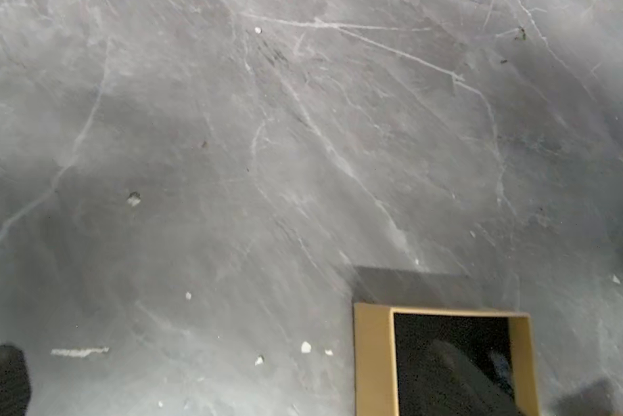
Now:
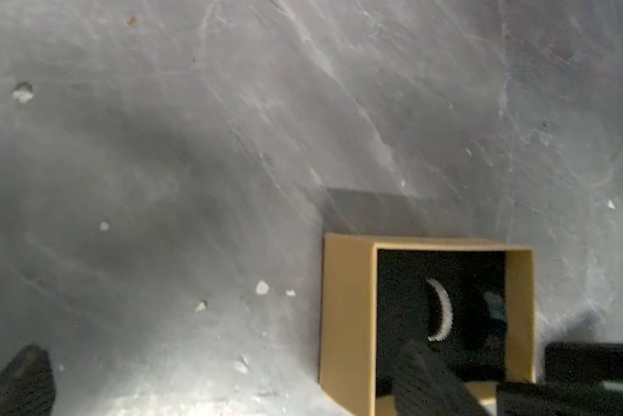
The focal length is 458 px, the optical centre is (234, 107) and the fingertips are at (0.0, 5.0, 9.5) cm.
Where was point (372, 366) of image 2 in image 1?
[395, 415]
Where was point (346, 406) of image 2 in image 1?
out of view
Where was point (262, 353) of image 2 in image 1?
[308, 402]
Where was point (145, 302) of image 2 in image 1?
[218, 355]
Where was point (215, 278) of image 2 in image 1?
[269, 338]
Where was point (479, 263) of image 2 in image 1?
[483, 328]
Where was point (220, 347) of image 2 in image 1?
[275, 395]
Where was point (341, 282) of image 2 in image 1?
[368, 342]
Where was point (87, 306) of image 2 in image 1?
[177, 357]
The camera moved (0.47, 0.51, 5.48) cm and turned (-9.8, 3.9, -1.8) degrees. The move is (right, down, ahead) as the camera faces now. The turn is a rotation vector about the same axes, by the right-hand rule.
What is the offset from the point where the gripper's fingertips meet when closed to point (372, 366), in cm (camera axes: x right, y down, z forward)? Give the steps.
Same point in image 1: (395, 415)
Lens distortion: small, but non-square pixels can throw off triangulation
Estimated depth ≈ 13.4 cm
Right of the camera ≈ 4.1 cm
Down from the camera ≈ 7.1 cm
From the fingertips = (right, down, depth) - fingertips = (4.1, 7.1, 13.4) - (0.0, 5.0, 9.5) = (4.1, 2.1, 3.9) cm
Would closing now pinch that exact spot? no
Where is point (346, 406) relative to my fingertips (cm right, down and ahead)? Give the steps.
Same point in image 1: out of view, so can't triangulate
Estimated depth ≈ 14.0 cm
Right of the camera ≈ 3.5 cm
Down from the camera ≈ 8.5 cm
From the fingertips = (right, down, depth) - fingertips = (3.5, 8.5, 14.0) - (0.0, 5.0, 9.5) = (3.5, 3.5, 4.5) cm
Would closing now pinch that exact spot? no
